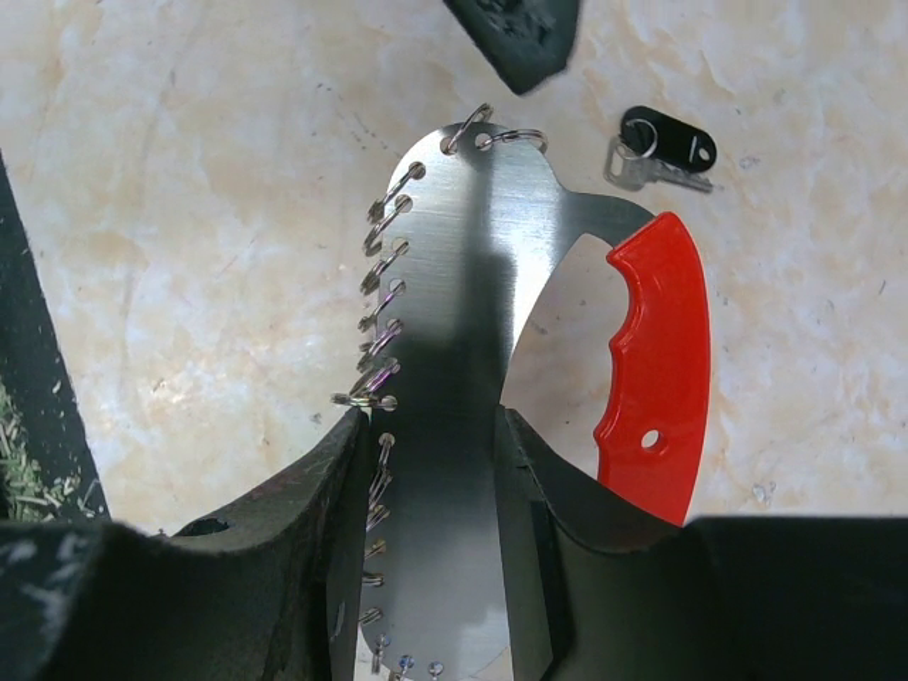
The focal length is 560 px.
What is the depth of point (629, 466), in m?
0.145
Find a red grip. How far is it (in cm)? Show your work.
Position in the image: (660, 348)
Opposite edges: (614, 364), (710, 371)
Apparent size = √((710 - 614)² + (371 - 364)²) = 96 px
Actual size ≈ 2.5 cm
Depth = focal length · actual size / apparent size = 560 · 2.5 / 96 = 14.6 cm
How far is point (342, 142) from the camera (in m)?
0.234
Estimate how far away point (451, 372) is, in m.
0.142
